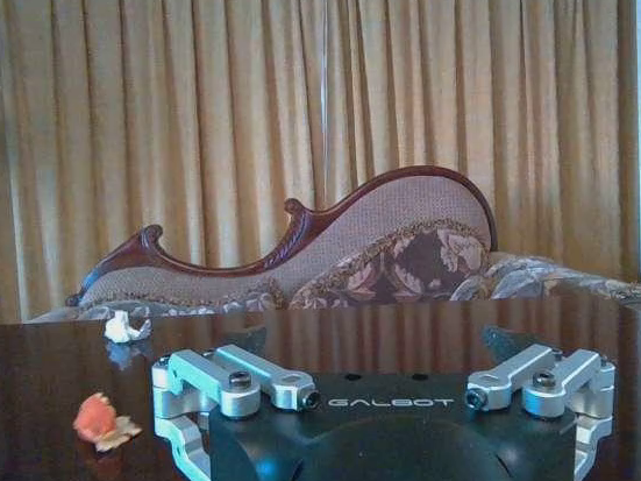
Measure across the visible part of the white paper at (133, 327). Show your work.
Physical span ≈ 5.3 cm
Endpoints: (105, 327), (150, 327)
Apparent span = 150 - 105 = 45 px
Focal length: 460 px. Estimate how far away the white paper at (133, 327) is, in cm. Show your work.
Distance = focal length * physical span / apparent span = 460 * 5.3 / 45 = 54.2 cm
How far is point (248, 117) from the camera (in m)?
2.291
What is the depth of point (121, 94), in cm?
225.3
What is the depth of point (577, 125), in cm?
242.4
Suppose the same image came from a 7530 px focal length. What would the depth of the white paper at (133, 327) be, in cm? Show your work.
Distance = focal length * physical span / apparent span = 7530 * 5.3 / 45 = 886.9 cm
